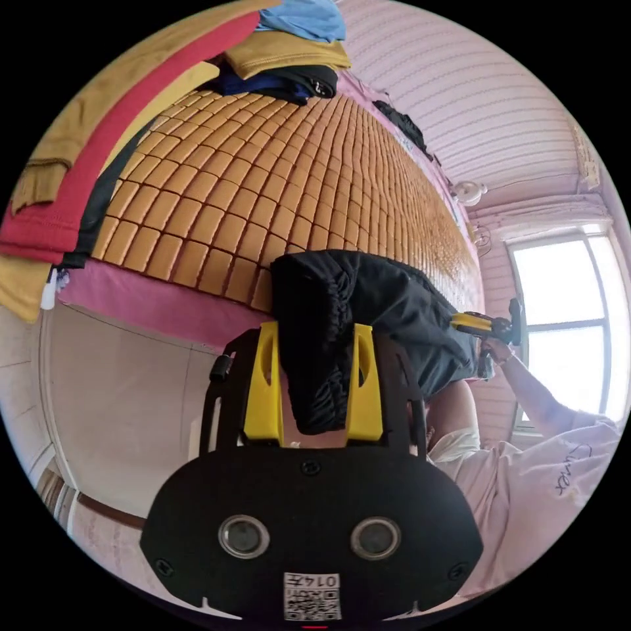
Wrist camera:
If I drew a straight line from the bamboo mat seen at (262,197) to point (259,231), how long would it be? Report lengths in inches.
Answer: 2.3 in
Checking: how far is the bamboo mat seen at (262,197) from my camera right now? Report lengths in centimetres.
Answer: 22.4 cm
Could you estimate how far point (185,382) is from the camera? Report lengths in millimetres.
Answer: 671 mm
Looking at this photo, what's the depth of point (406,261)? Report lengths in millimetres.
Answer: 443 mm
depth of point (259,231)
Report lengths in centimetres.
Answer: 22.0 cm
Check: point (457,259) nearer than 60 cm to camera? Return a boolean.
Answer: false
